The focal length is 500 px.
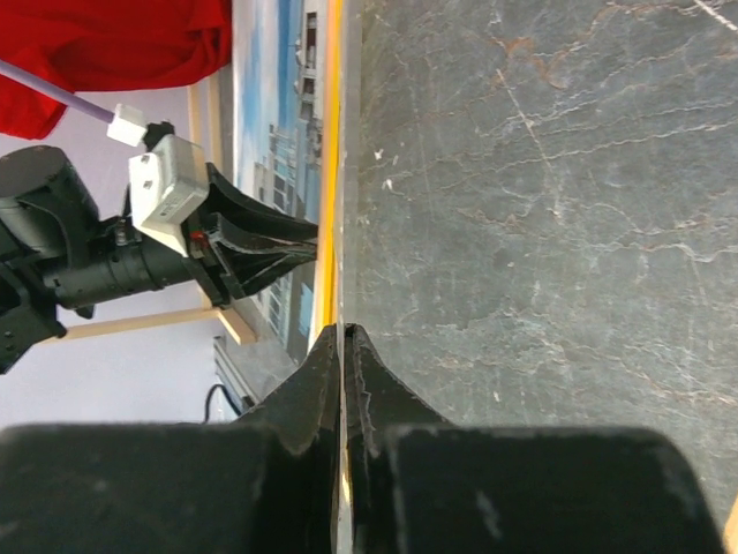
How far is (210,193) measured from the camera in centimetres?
35.5

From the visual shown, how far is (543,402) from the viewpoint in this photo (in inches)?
9.72

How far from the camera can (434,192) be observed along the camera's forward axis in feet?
0.996

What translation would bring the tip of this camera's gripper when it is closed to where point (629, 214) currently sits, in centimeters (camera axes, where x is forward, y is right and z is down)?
(5.0, 10.9, -4.2)

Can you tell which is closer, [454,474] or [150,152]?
[454,474]

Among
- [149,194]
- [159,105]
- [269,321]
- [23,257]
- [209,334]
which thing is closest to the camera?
[149,194]

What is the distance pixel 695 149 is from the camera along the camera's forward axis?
176 millimetres

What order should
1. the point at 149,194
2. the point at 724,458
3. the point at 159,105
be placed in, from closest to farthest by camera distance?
the point at 724,458
the point at 149,194
the point at 159,105

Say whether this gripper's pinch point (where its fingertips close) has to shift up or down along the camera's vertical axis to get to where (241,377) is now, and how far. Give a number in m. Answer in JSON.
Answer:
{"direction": "down", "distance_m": 0.141}

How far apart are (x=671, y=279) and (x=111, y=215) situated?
78.9 cm

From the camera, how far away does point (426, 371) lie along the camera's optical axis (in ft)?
1.091

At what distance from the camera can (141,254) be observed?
349 mm

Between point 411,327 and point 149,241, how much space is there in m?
0.194

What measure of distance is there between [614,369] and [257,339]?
529 millimetres

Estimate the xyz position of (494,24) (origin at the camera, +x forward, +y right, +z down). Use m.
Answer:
(0.248, 0.062, -0.125)

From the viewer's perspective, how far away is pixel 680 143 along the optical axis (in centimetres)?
18.0

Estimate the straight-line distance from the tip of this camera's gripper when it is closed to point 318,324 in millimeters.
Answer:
317

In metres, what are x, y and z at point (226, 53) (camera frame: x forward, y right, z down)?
(0.630, -0.183, -0.286)

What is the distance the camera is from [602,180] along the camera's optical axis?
0.207m

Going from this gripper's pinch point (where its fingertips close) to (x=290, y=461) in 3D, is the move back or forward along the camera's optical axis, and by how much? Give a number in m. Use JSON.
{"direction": "back", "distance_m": 0.109}

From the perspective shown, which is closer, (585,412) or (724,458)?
(724,458)

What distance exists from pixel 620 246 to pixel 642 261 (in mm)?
11

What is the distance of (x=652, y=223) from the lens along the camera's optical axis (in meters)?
0.192

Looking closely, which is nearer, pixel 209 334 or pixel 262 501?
pixel 262 501

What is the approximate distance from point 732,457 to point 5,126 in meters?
0.631

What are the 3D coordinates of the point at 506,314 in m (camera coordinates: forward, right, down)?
(0.262, 0.071, 0.020)

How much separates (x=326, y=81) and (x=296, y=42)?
76mm
